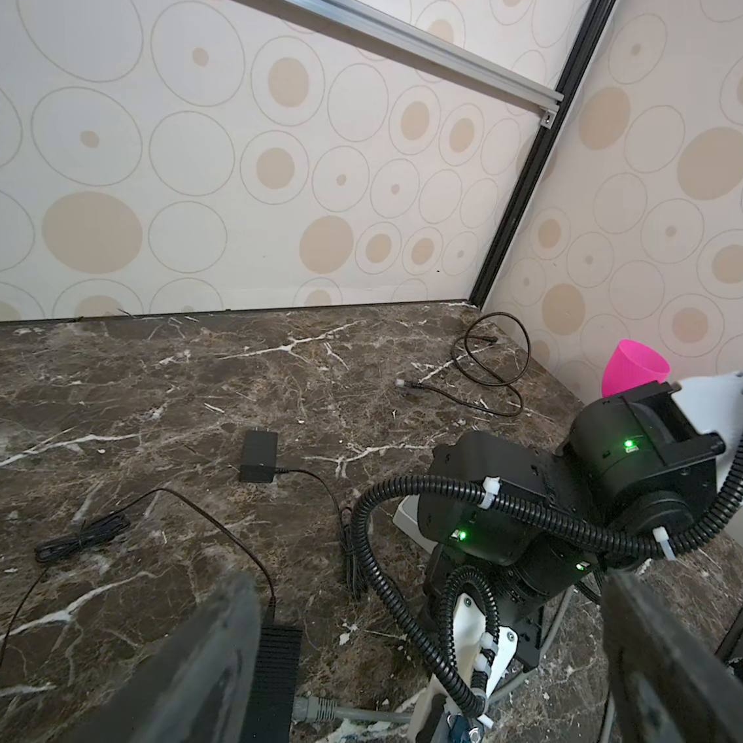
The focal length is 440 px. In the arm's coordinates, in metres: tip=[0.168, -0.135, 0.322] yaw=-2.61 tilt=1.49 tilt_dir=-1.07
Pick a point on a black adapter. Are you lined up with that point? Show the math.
Black adapter: pixel (258, 466)
Where the gripper would land if it went straight down: below the picture
Offset right in the picture ~ -0.087 m
Offset up in the picture ~ 0.304 m
Picture right, in the arm's axes = (cos(yaw), sin(yaw)) = (cos(-2.61), sin(-2.61)) = (-0.862, -0.507)
Picture up, in the arm's axes = (-sin(yaw), cos(yaw)) = (0.507, -0.862)
Move = offset right * picture right + offset up * picture up = -0.087 * (-0.862, -0.507) + 0.304 * (0.507, -0.862) = (0.229, -0.218) m
Target = tip + move = (0.168, -0.135) + (0.229, -0.218) = (0.397, -0.353) m
Length of the move = sqrt(0.229**2 + (-0.218)**2) = 0.316 m
Lined up (within 0.02 m)? 0.316 >= 0.02, so no
